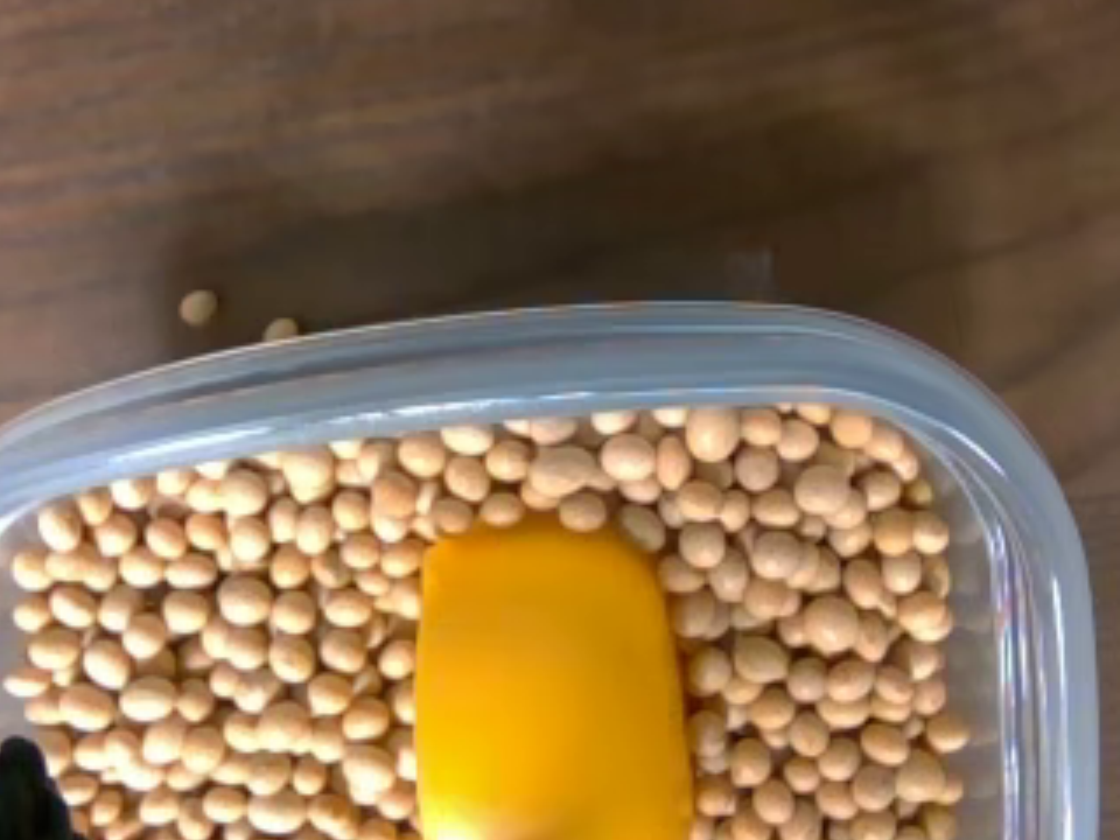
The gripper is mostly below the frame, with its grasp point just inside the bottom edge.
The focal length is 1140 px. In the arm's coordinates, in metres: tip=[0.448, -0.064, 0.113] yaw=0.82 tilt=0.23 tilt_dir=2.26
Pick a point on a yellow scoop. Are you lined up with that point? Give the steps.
Yellow scoop: pixel (554, 761)
Where the gripper would land: (590, 575)
Error right in the picture ≈ -0.005 m
Error up in the picture ≈ -0.022 m
Picture right, in the arm's axes = (cos(yaw), sin(yaw)) = (cos(0.82), sin(0.82)) = (0.682, 0.731)
Picture up, in the arm's axes = (-sin(yaw), cos(yaw)) = (-0.731, 0.682)
Move = error right · picture right + error up · picture up = -0.005 · (0.682, 0.731) + (-0.022) · (-0.731, 0.682) = (0.013, -0.019) m
New position = tip + move = (0.448, -0.064) + (0.013, -0.019) = (0.461, -0.083) m
Distance to move = √(0.013² + (-0.019)²) = 0.023 m
Lined up (within 0.02 m)? 0.023 ≥ 0.02, so no
